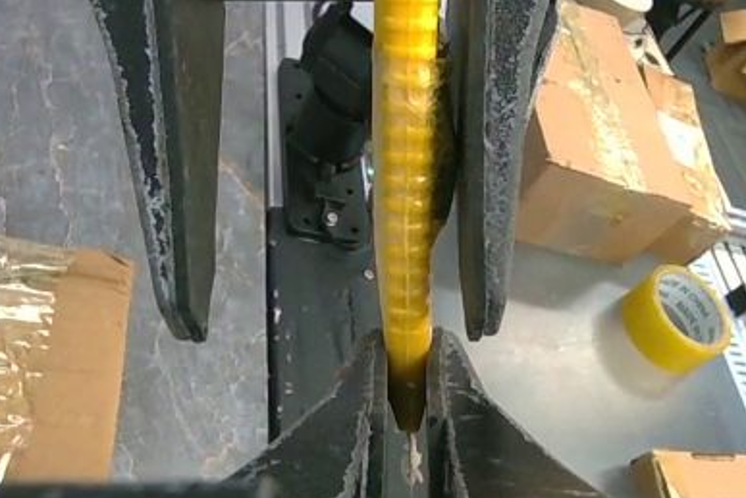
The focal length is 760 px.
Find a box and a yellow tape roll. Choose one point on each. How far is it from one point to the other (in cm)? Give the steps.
Box: pixel (673, 479), depth: about 57.8 cm
Yellow tape roll: pixel (679, 321), depth: about 69.9 cm
Gap across the image: about 11.9 cm
Depth gap = 69.9 - 57.8 = 12.1 cm
Total distance = sqrt(gap across the image^2 + depth gap^2) = sqrt(11.9^2 + 12.1^2) = 17.0 cm
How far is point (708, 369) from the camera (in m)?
0.734
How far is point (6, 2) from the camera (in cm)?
59.4
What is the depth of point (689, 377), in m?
0.714
